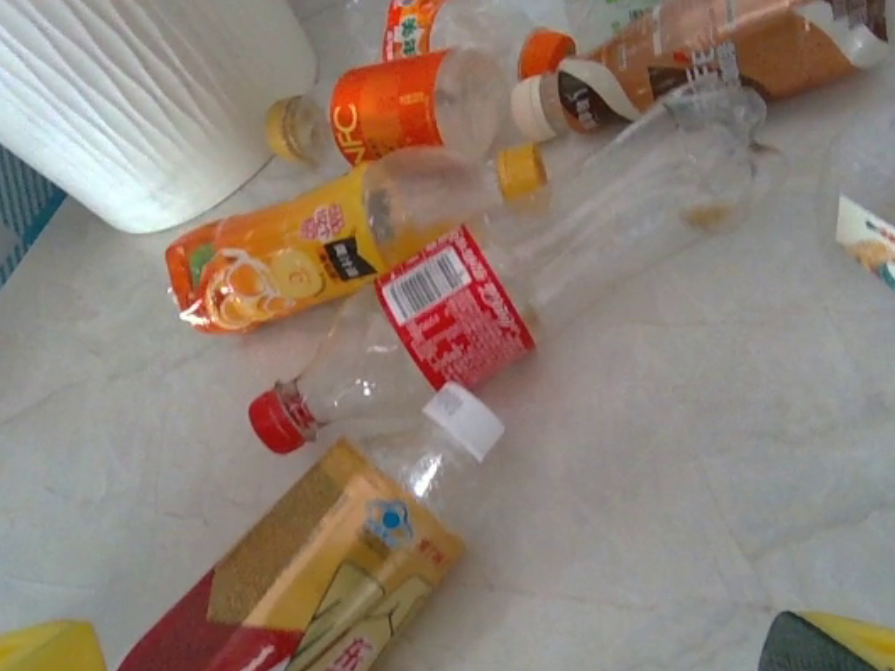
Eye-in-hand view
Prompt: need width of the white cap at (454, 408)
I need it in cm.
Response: 1.7 cm

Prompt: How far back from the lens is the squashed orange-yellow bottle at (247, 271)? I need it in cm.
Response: Roughly 34.0 cm from the viewpoint.

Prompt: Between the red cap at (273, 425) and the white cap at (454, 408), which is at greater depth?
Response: It would be the red cap.

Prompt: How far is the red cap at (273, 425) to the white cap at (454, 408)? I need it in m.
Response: Roughly 0.090 m in a straight line.

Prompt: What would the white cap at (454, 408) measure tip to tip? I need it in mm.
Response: 29 mm or so.

